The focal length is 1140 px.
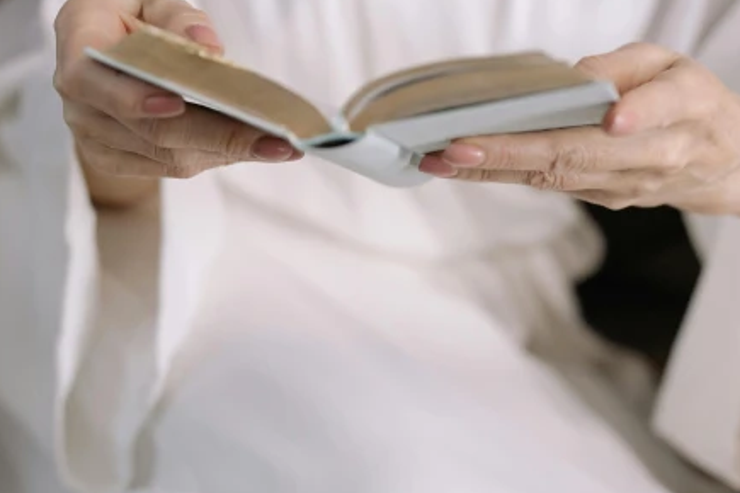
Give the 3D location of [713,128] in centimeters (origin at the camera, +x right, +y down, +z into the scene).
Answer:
(20, -7, 67)

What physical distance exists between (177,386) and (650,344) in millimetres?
542

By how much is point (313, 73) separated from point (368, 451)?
11.6 inches

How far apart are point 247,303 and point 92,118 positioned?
9.9 inches

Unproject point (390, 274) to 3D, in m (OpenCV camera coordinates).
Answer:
(0.02, 0.02, 0.91)

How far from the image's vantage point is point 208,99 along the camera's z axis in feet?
1.61

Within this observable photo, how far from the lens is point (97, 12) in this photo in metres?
0.64

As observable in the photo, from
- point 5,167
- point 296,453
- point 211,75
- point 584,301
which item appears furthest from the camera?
point 584,301

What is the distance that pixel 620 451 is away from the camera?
2.87ft

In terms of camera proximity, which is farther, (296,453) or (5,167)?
(5,167)

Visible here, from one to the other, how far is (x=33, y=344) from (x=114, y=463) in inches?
4.2

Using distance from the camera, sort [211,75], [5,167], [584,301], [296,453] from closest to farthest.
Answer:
[211,75], [296,453], [5,167], [584,301]

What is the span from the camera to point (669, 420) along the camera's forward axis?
0.92m

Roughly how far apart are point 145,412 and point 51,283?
0.37 ft

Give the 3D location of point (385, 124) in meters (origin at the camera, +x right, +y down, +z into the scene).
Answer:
(0.01, -0.06, 0.52)

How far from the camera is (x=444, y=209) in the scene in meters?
0.91

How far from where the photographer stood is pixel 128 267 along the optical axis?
83 cm

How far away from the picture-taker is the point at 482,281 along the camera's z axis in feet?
3.11

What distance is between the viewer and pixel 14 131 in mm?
862

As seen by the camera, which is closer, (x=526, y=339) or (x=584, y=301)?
(x=526, y=339)

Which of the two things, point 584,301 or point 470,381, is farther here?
point 584,301

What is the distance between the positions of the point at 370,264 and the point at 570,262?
206 millimetres

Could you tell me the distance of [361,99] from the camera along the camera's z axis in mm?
567
